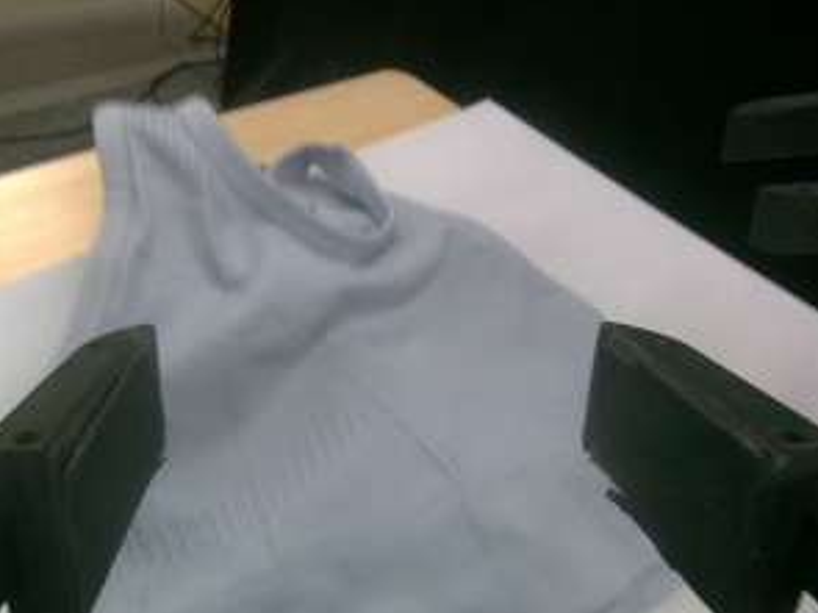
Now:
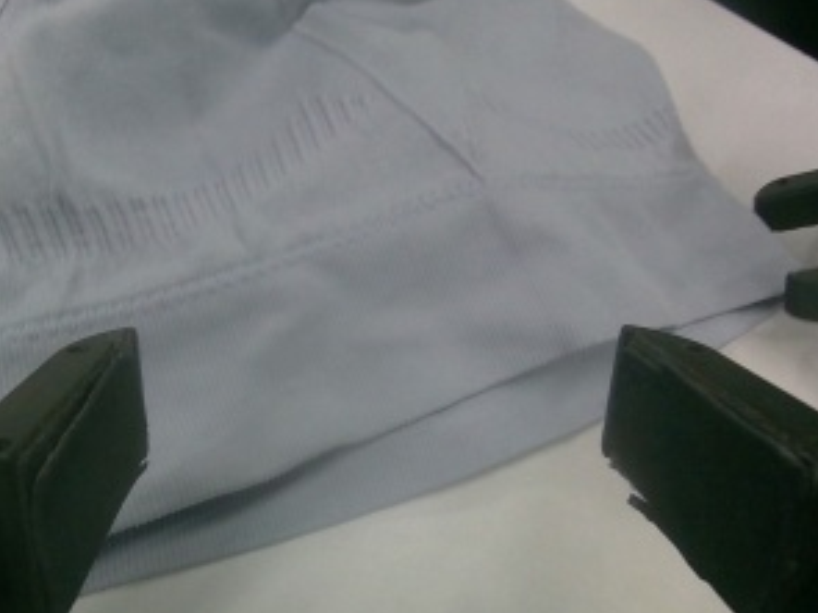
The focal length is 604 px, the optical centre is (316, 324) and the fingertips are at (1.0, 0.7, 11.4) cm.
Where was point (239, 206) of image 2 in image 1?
[270, 518]
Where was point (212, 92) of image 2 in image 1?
[247, 413]
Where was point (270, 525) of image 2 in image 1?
out of view
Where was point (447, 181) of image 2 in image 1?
[432, 487]
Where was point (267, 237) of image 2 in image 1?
[292, 545]
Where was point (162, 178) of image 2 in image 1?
[209, 496]
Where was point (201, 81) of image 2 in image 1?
[239, 404]
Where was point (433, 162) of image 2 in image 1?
[421, 469]
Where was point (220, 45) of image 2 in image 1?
[255, 374]
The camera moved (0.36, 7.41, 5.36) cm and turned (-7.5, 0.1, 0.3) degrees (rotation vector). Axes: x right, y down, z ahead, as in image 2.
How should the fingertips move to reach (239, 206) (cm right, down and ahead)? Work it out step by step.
Same point in image 1: (270, 518)
Lens distortion: small
Corrected for the turn = (270, 518) rotated by (7.5, -0.1, -0.3) degrees = (271, 434)
Parallax in y = 434 - 206 = 228 px
Pixels from centre = 434 - 324 = 110 px
Depth = (focal length · move down - pixels from centre · move ahead) / parallax = (604 · 7.41 - 110 · 5.36) / 228 = (4475.64 - 589.6) / 228 = 3886.04 / 228 = 17.0 cm
Right of the camera = (x - centre x) · depth / focal length = (239 - 316) · 17.0 / 604 = -2.2 cm
Down from the camera = (y - centre y) · depth / focal length = (206 - 324) · 17.0 / 604 = -3.3 cm
Offset = (right, down, depth) - fingertips = (-2.2, -3.3, 17.0) - (1.0, 0.7, 11.4) = (-3.2, -4.0, 5.6) cm
Between the fingers? no
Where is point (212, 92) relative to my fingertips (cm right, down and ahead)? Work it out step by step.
Same point in image 1: (247, 413)
Lens distortion: small
Corrected for the turn = (247, 413) rotated by (7.5, -0.1, -0.3) degrees = (247, 334)
Parallax in y = 334 - 92 = 242 px
Pixels from centre = 334 - 324 = 10 px
Depth = (focal length · move down - pixels from centre · move ahead) / parallax = (604 · 7.41 - 10 · 5.36) / 242 = (4475.64 - 53.6) / 242 = 4422.04 / 242 = 18.3 cm
Right of the camera = (x - centre x) · depth / focal length = (212 - 316) · 18.3 / 604 = -3.2 cm
Down from the camera = (y - centre y) · depth / focal length = (92 - 324) · 18.3 / 604 = -7.0 cm
Offset = (right, down, depth) - fingertips = (-3.2, -7.0, 18.3) - (1.0, 0.7, 11.4) = (-4.2, -7.7, 6.9) cm
Between the fingers? no
